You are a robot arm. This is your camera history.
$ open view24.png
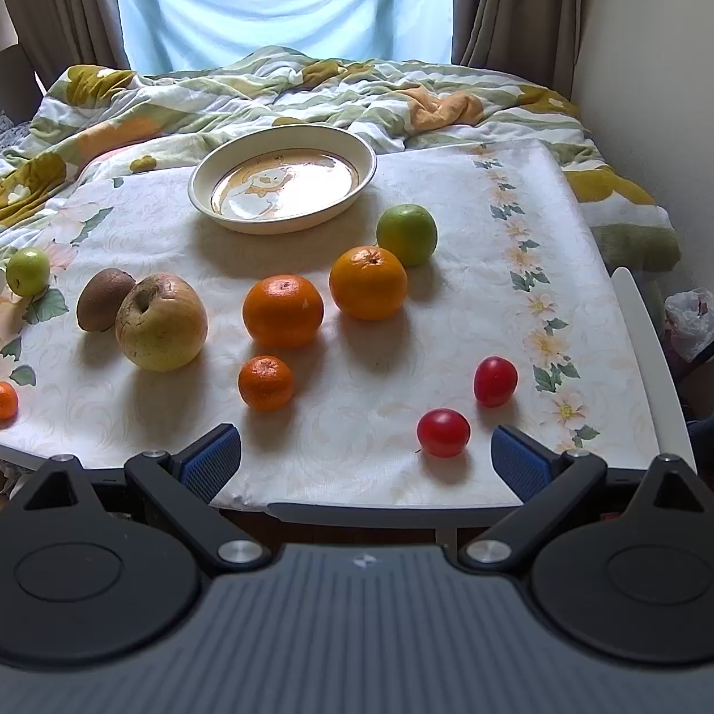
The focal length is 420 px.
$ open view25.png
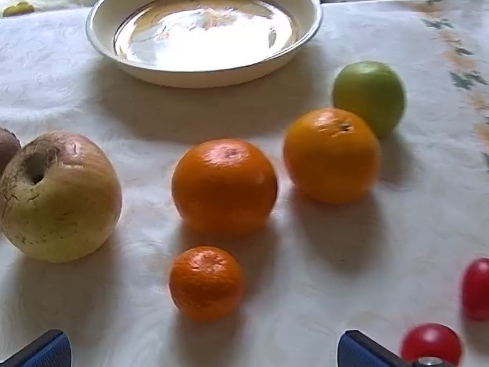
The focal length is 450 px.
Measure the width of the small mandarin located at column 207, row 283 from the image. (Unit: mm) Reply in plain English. Around 36 mm across.
